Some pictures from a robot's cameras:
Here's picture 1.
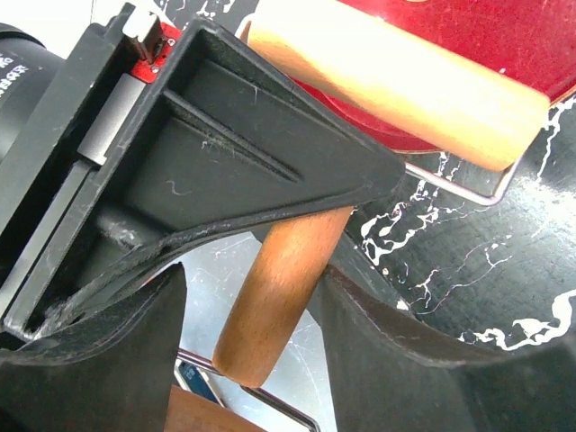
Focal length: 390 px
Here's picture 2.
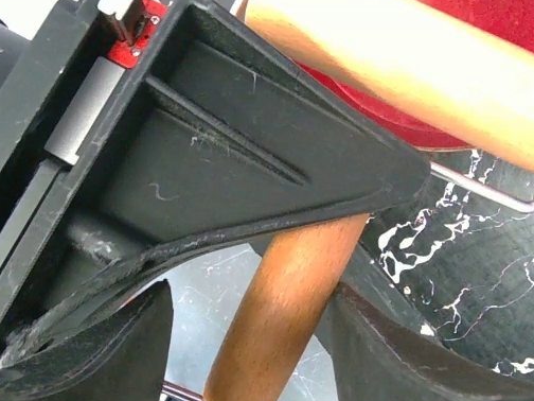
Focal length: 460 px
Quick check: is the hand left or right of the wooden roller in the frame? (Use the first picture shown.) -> Left
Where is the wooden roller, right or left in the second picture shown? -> Right
